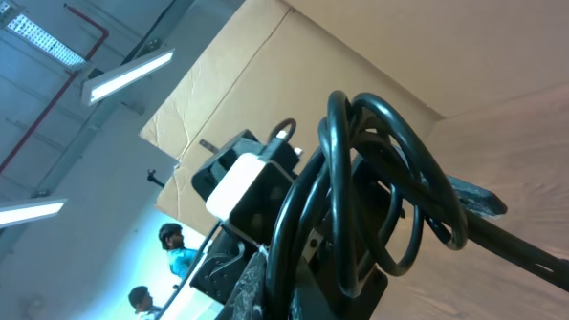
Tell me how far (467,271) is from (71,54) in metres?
2.496

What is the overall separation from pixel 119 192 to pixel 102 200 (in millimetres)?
130

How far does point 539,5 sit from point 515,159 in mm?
303

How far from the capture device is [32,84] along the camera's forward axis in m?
2.124

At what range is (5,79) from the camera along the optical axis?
208.5 centimetres

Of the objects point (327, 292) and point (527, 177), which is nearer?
point (327, 292)

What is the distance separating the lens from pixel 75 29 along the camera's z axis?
209.4cm

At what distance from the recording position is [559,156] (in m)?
0.571

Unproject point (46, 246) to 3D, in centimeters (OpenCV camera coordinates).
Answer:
(-177.6, 64.9, 231.7)

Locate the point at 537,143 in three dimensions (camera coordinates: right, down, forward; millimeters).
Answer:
(525, -34, 631)

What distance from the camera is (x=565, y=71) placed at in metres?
0.625

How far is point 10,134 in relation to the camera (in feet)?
6.921

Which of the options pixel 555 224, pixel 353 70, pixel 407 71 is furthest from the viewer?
pixel 353 70

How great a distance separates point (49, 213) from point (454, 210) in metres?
2.405

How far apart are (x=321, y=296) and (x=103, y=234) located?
9.015ft

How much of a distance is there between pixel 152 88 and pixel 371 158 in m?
2.460

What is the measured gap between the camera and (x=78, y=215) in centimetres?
235.0

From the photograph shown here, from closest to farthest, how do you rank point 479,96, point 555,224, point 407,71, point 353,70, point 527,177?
point 555,224 < point 527,177 < point 479,96 < point 407,71 < point 353,70

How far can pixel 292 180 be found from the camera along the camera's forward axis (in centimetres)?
19.2

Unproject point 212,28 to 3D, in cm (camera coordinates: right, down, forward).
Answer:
(-54.5, -100.5, 234.2)

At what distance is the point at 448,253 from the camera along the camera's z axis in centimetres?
68.2

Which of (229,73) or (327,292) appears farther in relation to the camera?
(229,73)

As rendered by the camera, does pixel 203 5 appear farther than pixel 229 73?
Yes
